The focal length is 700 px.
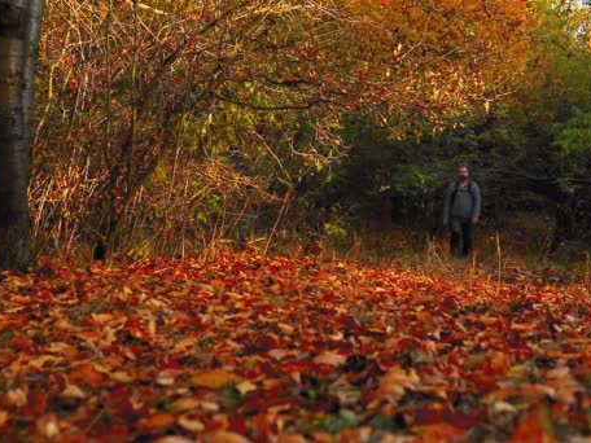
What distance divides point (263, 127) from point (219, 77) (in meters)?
2.64

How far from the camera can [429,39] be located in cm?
1142

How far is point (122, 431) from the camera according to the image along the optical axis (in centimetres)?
210

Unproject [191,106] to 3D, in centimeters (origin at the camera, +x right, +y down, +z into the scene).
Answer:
(-94, -103, 632)

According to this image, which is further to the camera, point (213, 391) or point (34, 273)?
point (34, 273)

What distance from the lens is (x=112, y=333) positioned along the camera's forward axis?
3413mm

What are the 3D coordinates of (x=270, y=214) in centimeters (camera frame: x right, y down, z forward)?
(-41, -11, 1134)

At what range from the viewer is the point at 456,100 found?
282 inches

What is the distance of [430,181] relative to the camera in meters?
14.8

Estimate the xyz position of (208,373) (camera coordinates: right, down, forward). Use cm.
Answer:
(-33, 57, 264)

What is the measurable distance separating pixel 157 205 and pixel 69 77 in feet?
4.89

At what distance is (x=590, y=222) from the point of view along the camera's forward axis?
1451cm

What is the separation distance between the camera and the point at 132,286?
15.7 feet

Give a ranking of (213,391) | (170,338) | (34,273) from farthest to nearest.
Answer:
(34,273)
(170,338)
(213,391)

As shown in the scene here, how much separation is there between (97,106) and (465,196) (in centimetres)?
676

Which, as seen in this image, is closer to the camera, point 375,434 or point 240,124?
point 375,434

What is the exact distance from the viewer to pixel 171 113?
6.19 m

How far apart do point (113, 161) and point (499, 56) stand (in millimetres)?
5332

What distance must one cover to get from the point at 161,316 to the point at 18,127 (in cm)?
222

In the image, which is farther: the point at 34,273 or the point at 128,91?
the point at 128,91

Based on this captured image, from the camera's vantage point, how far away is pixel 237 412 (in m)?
2.32

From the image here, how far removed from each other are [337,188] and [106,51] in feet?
37.0

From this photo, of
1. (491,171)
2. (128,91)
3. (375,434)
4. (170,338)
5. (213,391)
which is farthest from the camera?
(491,171)
